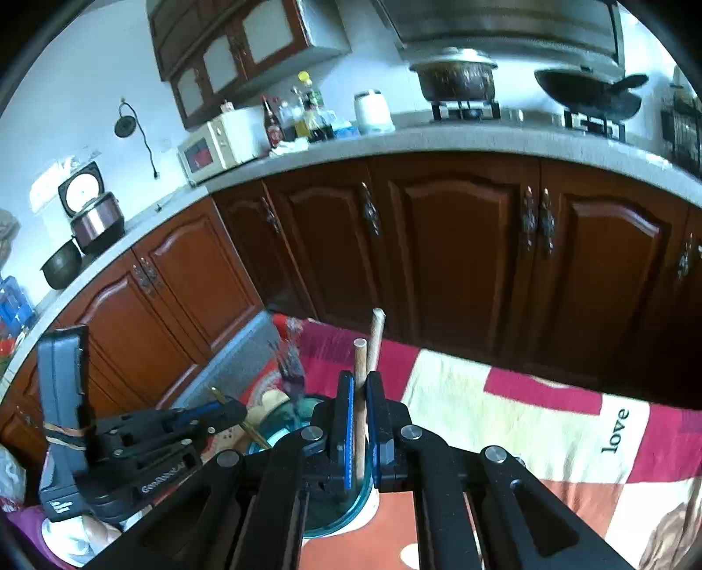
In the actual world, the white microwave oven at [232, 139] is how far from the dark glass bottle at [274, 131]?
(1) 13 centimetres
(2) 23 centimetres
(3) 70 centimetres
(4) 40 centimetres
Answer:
2
